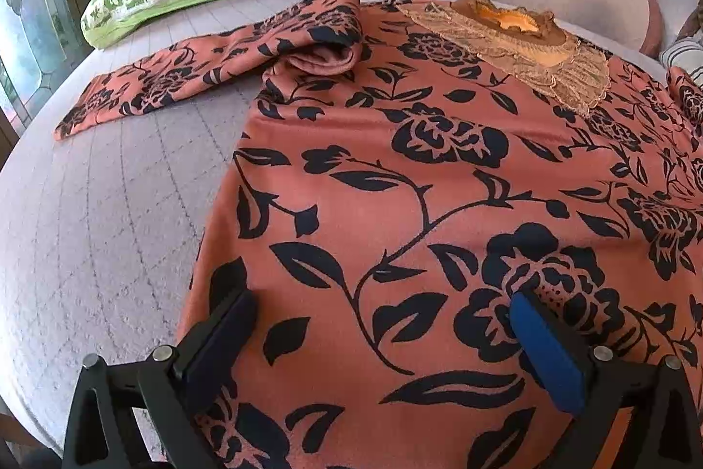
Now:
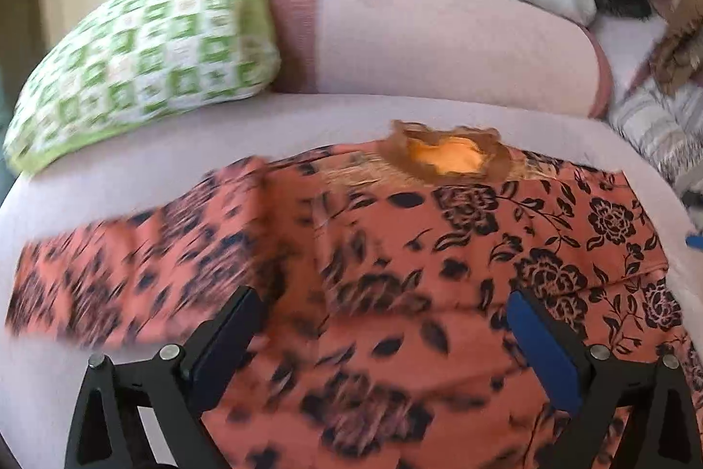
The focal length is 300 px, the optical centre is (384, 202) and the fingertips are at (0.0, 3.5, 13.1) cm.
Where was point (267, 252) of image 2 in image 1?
[359, 27]
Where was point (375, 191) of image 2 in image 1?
[447, 26]
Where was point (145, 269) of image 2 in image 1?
[234, 49]
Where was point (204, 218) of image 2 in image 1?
[304, 11]
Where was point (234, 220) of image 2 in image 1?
[335, 3]
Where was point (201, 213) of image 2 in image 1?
[300, 11]
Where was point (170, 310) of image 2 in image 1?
[259, 55]
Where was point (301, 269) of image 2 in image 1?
[384, 50]
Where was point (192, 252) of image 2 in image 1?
[291, 25]
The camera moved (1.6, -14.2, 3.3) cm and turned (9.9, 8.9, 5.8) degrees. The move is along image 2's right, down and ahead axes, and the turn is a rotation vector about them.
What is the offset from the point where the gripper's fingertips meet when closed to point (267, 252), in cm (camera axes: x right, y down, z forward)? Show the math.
Match in image 1: (359, 27)
Lens distortion: too large to triangulate
Depth by eye: about 20.3 cm
Right of the camera: about -8.4 cm
Down from the camera: about 3.6 cm
Offset = (right, down, depth) - fingertips = (-8.4, 3.6, 20.3) - (0.0, 3.5, 13.1) = (-8.4, 0.1, 7.2) cm
Between the fingers? no
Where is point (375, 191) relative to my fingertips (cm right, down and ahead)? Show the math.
Match in image 1: (447, 26)
Lens distortion: too large to triangulate
Depth by eye: about 29.0 cm
Right of the camera = (x - centre x) * depth / focal length = (375 - 384) * 29.0 / 300 = -0.9 cm
Down from the camera = (y - centre y) * depth / focal length = (191 - 202) * 29.0 / 300 = -1.1 cm
Offset = (right, down, depth) - fingertips = (-0.9, -1.1, 29.0) - (0.0, 3.5, 13.1) = (-0.9, -4.6, 15.9) cm
Between the fingers? no
